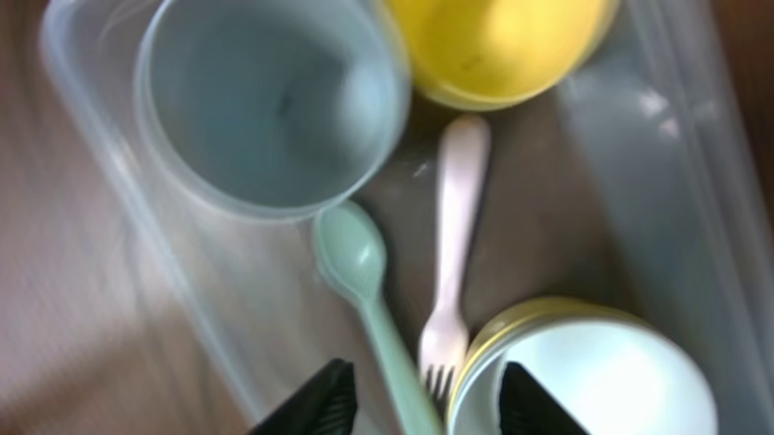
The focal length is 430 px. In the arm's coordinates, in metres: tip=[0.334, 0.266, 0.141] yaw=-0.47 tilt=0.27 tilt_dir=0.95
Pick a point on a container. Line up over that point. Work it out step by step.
Container: at (622, 226)
Spot straight below the gripper: (413, 255)
Gap right in the picture ≈ 0.118 m
Gap up in the picture ≈ 0.017 m
Picture right, in the arm's axes = (cos(yaw), sin(yaw)) = (cos(-0.47), sin(-0.47)) = (0.892, -0.453)
Picture up, in the arm's axes = (-sin(yaw), cos(yaw)) = (0.453, 0.892)
Move = gap right × picture right + gap up × picture up = 0.118 × (0.892, -0.453) + 0.017 × (0.453, 0.892) = (0.113, -0.038) m
New position = tip + move = (0.334, 0.266) + (0.113, -0.038) = (0.447, 0.228) m
Length of the move = √(0.113² + (-0.038)²) = 0.119 m
Already lined up (within 0.02 m)? 0.119 ≥ 0.02, so no
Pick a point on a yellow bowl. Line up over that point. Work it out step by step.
Yellow bowl: at (496, 48)
Spot straight below the gripper: (413, 255)
Gap right in the picture ≈ 0.036 m
Gap up in the picture ≈ 0.103 m
Picture right, in the arm's axes = (cos(yaw), sin(yaw)) = (cos(-0.47), sin(-0.47)) = (0.892, -0.453)
Picture up, in the arm's axes = (-sin(yaw), cos(yaw)) = (0.453, 0.892)
Move = gap right × picture right + gap up × picture up = 0.036 × (0.892, -0.453) + 0.103 × (0.453, 0.892) = (0.079, 0.076) m
New position = tip + move = (0.334, 0.266) + (0.079, 0.076) = (0.413, 0.342) m
Length of the move = √(0.079² + 0.076²) = 0.110 m
Already lined up (within 0.02 m)? 0.110 ≥ 0.02, so no
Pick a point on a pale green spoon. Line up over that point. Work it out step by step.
Pale green spoon: at (348, 238)
Spot straight below the gripper: (413, 255)
Gap right in the picture ≈ -0.037 m
Gap up in the picture ≈ 0.010 m
Picture right, in the arm's axes = (cos(yaw), sin(yaw)) = (cos(-0.47), sin(-0.47)) = (0.892, -0.453)
Picture up, in the arm's axes = (-sin(yaw), cos(yaw)) = (0.453, 0.892)
Move = gap right × picture right + gap up × picture up = -0.037 × (0.892, -0.453) + 0.010 × (0.453, 0.892) = (-0.028, 0.026) m
New position = tip + move = (0.334, 0.266) + (-0.028, 0.026) = (0.306, 0.292) m
Length of the move = √((-0.028)² + 0.026²) = 0.038 m
Already lined up (within 0.02 m)? 0.038 ≥ 0.02, so no
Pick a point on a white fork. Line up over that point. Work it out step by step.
White fork: at (462, 150)
Spot straight below the gripper: (413, 255)
Gap right in the picture ≈ 0.025 m
Gap up in the picture ≈ 0.059 m
Picture right, in the arm's axes = (cos(yaw), sin(yaw)) = (cos(-0.47), sin(-0.47)) = (0.892, -0.453)
Picture up, in the arm's axes = (-sin(yaw), cos(yaw)) = (0.453, 0.892)
Move = gap right × picture right + gap up × picture up = 0.025 × (0.892, -0.453) + 0.059 × (0.453, 0.892) = (0.049, 0.041) m
New position = tip + move = (0.334, 0.266) + (0.049, 0.041) = (0.383, 0.307) m
Length of the move = √(0.049² + 0.041²) = 0.064 m
Already lined up (within 0.02 m)? 0.064 ≥ 0.02, so no
